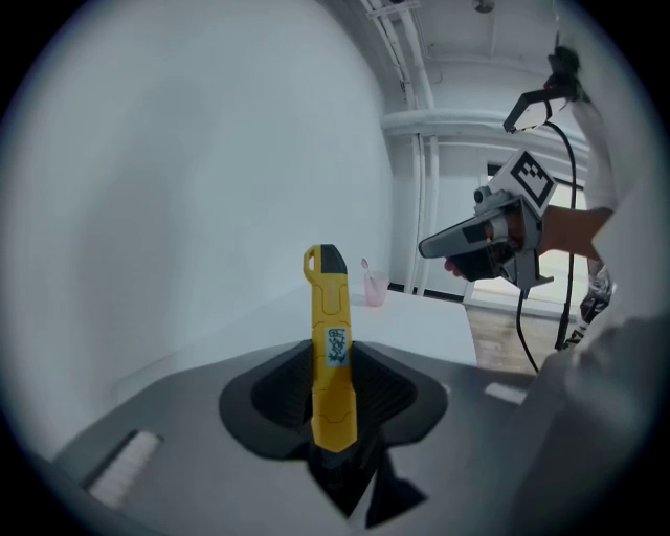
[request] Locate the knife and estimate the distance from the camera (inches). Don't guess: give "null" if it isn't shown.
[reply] (x=331, y=345), 4.2 inches
